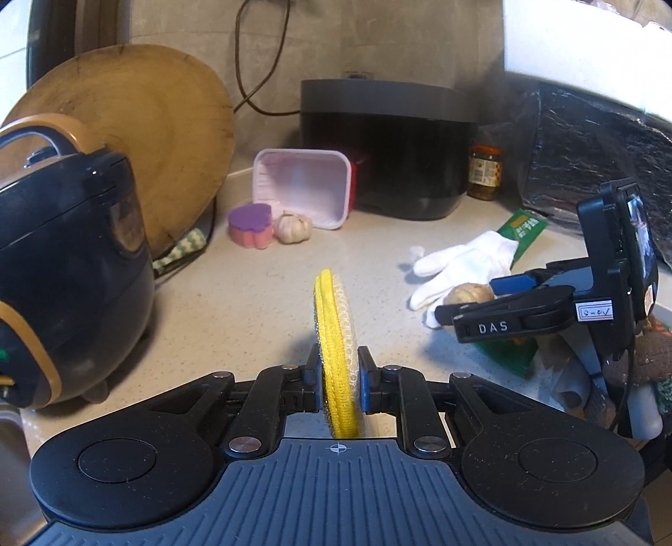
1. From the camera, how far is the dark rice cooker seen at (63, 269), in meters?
In camera coordinates, the dark rice cooker seen at (63, 269) has a depth of 0.142 m.
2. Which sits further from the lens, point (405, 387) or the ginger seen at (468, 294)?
Comparing point (405, 387) and the ginger seen at (468, 294), the more distant object is the ginger seen at (468, 294).
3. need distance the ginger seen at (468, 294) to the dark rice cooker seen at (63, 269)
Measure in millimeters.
From the ginger seen at (468, 294) to the dark rice cooker seen at (63, 269) it is 305 mm.
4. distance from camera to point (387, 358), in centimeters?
From where the picture was taken, point (387, 358) is about 26.1 cm away.
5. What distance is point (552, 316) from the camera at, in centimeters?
Point (552, 316) sits 16.0 cm from the camera.
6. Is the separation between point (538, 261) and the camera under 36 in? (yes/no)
yes
